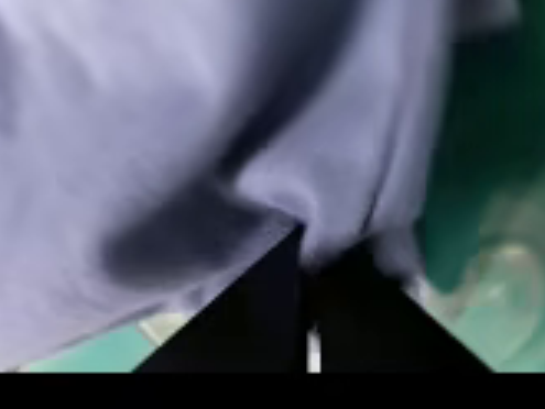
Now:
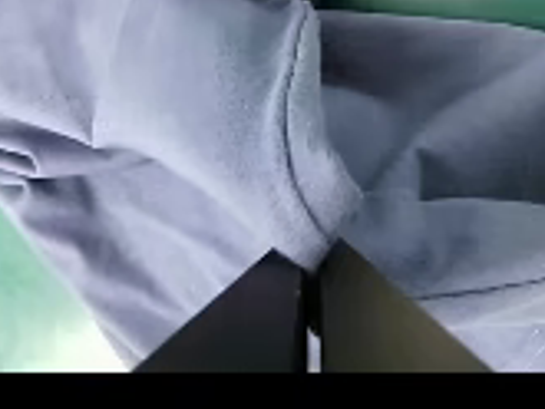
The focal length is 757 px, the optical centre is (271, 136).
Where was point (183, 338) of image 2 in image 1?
on the gripper
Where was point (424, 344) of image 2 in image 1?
on the gripper
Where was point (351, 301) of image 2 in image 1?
on the gripper
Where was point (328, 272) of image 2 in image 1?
on the gripper
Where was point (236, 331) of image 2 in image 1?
on the gripper
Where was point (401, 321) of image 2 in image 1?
on the gripper
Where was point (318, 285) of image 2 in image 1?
on the gripper
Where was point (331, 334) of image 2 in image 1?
on the gripper
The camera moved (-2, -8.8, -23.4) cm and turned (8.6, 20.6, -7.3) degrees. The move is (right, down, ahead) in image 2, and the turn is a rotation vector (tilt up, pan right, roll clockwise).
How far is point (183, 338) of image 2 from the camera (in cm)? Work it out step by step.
Match in image 1: it moves with the camera, so can't triangulate
Depth: about 11.2 cm
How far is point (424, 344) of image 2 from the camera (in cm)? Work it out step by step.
Match in image 1: it moves with the camera, so can't triangulate
Depth: about 11.0 cm
